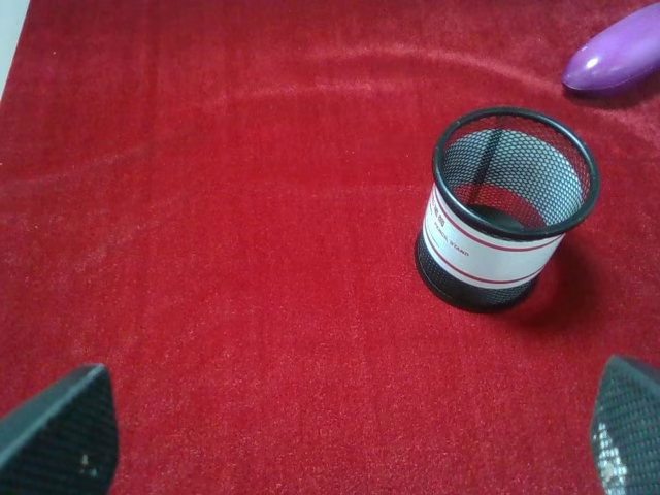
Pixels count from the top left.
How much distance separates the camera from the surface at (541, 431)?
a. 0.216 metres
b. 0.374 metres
b.
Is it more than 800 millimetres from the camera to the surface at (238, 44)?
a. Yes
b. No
b.
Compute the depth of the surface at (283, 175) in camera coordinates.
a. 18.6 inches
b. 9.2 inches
a.
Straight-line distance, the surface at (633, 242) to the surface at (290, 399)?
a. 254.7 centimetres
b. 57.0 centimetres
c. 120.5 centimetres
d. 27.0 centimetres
d.
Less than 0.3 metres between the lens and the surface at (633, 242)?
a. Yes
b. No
b.
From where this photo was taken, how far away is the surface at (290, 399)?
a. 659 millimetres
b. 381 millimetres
b.
